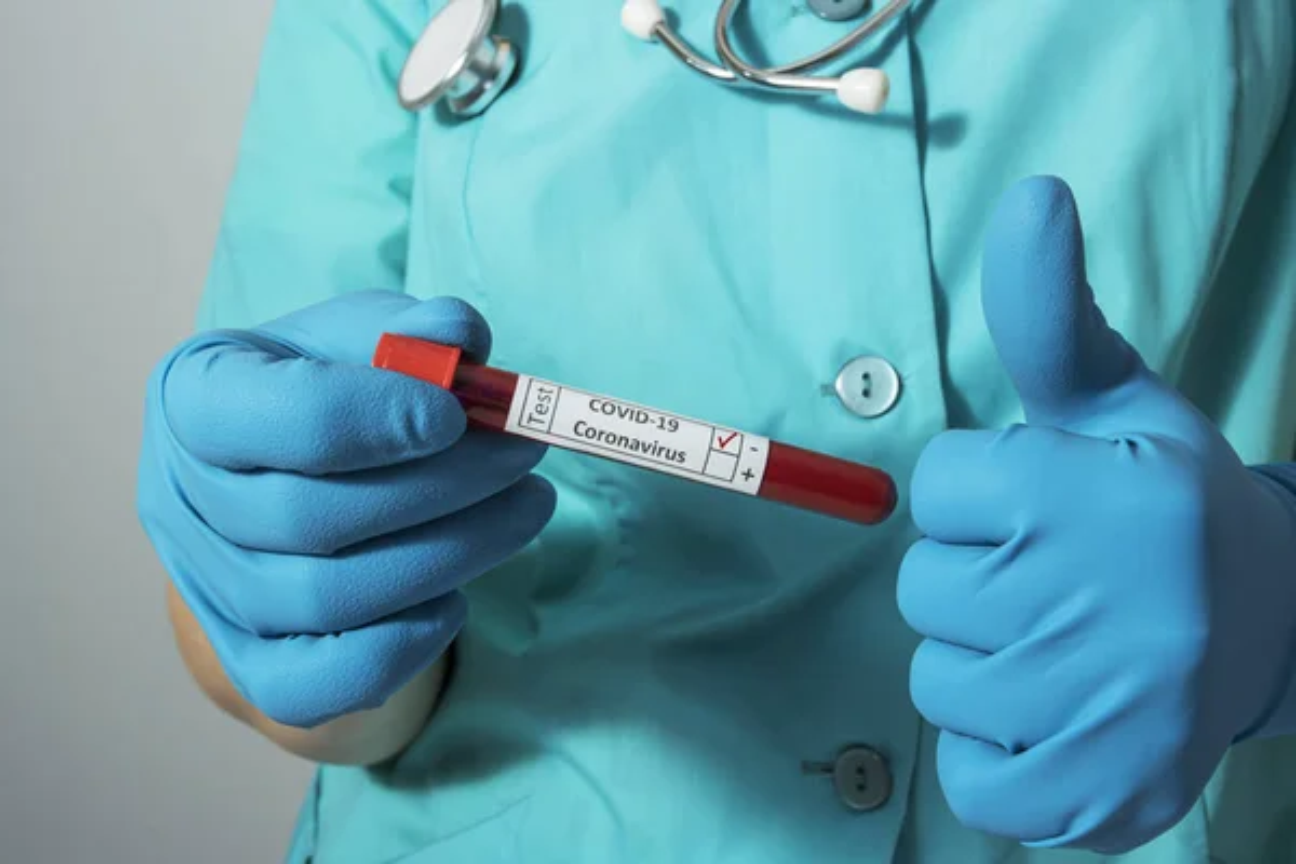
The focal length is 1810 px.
> I'm curious how wide the blue latex glove at (x=329, y=500) is. Use a full sentence.
The width across the blue latex glove at (x=329, y=500) works out to 8.4 centimetres.
> What's the actual width across the white label on test tube at (x=638, y=435)? Use a full sentence.
The white label on test tube at (x=638, y=435) has a width of 1.1 centimetres.
> depth from camera for the white label on test tube at (x=638, y=435)
Use a full sentence.
In this image, the depth of the white label on test tube at (x=638, y=435) is roughly 35.4 centimetres.
